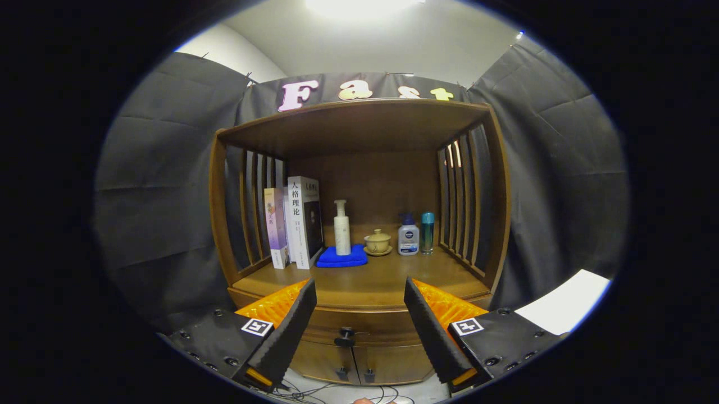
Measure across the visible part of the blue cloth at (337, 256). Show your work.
Physical span ≈ 12.6 cm
Edge pixels: (318, 258), (366, 254)
Apparent span = √((366 - 318)² + (258 - 254)²) = 48 px
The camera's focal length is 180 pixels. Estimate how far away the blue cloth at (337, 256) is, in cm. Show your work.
Distance from the camera = focal length · physical span / apparent span = 180 · 12.6 / 48 = 47.2 cm
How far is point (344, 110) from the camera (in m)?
0.27
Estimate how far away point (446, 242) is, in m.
0.55
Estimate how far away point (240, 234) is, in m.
0.85
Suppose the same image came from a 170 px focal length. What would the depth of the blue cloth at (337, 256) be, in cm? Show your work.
Distance from the camera = focal length · physical span / apparent span = 170 · 12.6 / 48 = 44.6 cm
